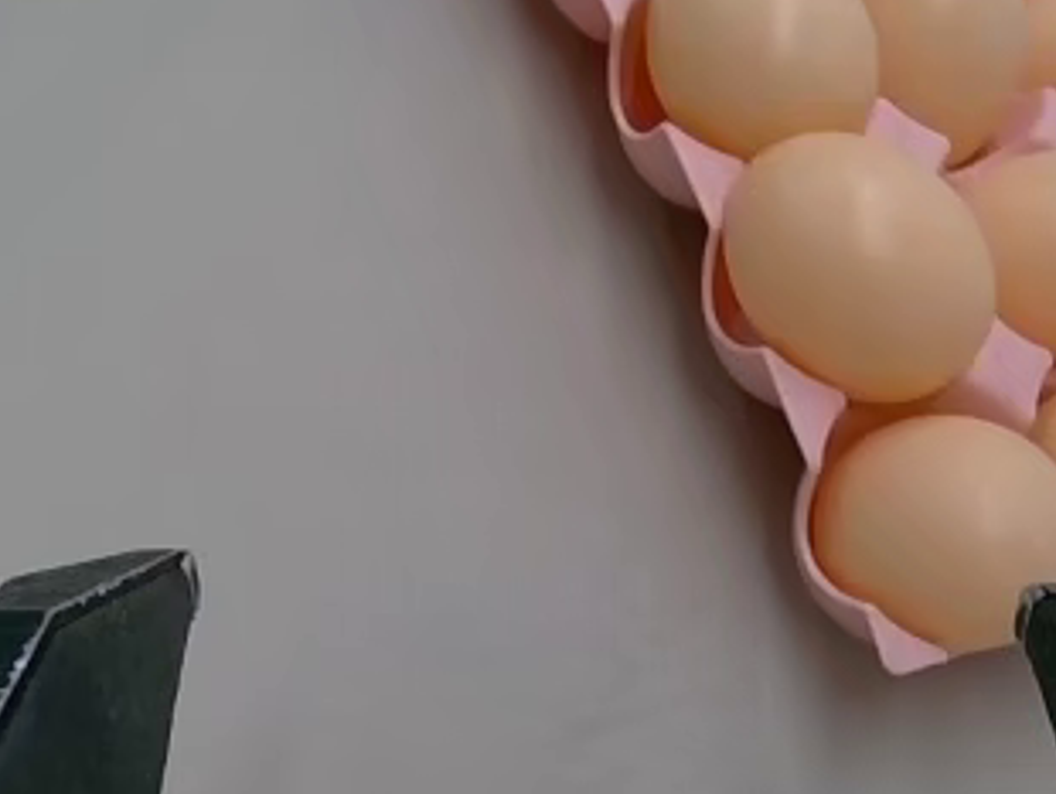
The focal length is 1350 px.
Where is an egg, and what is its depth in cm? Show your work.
Location: (860, 270)
Edges: (736, 183), (980, 346)
Apparent span = sqrt((980 - 736)^2 + (346 - 183)^2) = 293 px
Physical span: about 4.7 cm
Distance from the camera = focal length * physical span / apparent span = 1350 * 4.7 / 293 = 21.7 cm
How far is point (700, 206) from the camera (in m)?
0.224
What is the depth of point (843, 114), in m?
0.231
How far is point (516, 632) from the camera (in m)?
0.206
